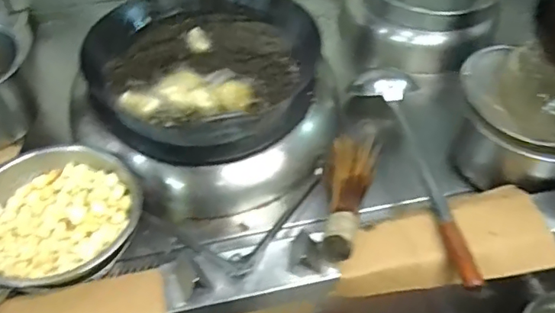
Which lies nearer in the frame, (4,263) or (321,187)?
(4,263)

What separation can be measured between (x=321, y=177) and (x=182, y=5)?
48.6cm

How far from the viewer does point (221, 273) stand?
80.4cm

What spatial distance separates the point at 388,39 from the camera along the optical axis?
4.475 ft

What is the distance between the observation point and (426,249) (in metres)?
0.86

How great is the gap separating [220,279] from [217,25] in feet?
1.78

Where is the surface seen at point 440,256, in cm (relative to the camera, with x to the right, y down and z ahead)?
(26.1, 16.1, 85.2)

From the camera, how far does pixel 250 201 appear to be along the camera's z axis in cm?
101.1

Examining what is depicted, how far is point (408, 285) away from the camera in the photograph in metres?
0.84

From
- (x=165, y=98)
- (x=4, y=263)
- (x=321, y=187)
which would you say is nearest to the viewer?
(x=4, y=263)

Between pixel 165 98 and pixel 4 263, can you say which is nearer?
pixel 4 263

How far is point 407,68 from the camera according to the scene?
133.1cm

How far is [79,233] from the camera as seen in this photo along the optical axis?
84.0 centimetres

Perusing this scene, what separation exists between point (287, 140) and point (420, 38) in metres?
0.53

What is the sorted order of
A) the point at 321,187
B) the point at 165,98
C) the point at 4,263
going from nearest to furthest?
the point at 4,263 < the point at 165,98 < the point at 321,187

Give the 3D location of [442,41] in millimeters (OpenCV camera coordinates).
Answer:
(406, -286, 1300)

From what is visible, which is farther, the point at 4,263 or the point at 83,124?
the point at 83,124

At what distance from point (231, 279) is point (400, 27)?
2.854ft

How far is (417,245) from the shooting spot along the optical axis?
86.5 cm

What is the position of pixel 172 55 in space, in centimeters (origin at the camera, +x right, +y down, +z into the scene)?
(-21.0, -20.2, 100.7)

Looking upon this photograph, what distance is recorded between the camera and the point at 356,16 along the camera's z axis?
140.6 cm

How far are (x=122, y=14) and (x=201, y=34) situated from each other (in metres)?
0.17

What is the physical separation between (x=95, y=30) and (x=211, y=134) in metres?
0.32
